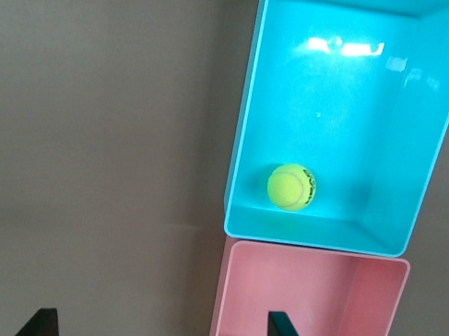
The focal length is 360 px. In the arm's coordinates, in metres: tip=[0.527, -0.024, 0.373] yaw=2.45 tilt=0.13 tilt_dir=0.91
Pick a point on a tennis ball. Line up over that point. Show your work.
Tennis ball: at (291, 187)
Going straight down, the gripper lands at: (178, 166)
Error right in the picture ≈ 0.152 m
Error up in the picture ≈ -0.018 m
Picture right, in the arm's axes = (cos(yaw), sin(yaw)) = (cos(2.45), sin(2.45)) = (-0.770, 0.638)
Picture up, in the arm's axes = (-sin(yaw), cos(yaw)) = (-0.638, -0.770)
Move = error right × picture right + error up × picture up = 0.152 × (-0.770, 0.638) + (-0.018) × (-0.638, -0.770) = (-0.106, 0.111) m
New position = tip + move = (0.527, -0.024) + (-0.106, 0.111) = (0.421, 0.087) m
Distance to move = √((-0.106)² + 0.111²) = 0.153 m
Lined up to begin with (within 0.02 m)? 0.153 ≥ 0.02, so no
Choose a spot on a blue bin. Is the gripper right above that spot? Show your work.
Blue bin: at (424, 143)
Going straight down, the gripper lands at: (178, 166)
Error right in the picture ≈ 0.312 m
Error up in the picture ≈ 0.043 m
Picture right, in the arm's axes = (cos(yaw), sin(yaw)) = (cos(2.45), sin(2.45)) = (-0.770, 0.638)
Picture up, in the arm's axes = (-sin(yaw), cos(yaw)) = (-0.638, -0.770)
Move = error right × picture right + error up × picture up = 0.312 × (-0.770, 0.638) + 0.043 × (-0.638, -0.770) = (-0.268, 0.166) m
New position = tip + move = (0.527, -0.024) + (-0.268, 0.166) = (0.259, 0.142) m
Distance to move = √((-0.268)² + 0.166²) = 0.315 m
Lined up (within 0.02 m)? 0.315 ≥ 0.02, so no
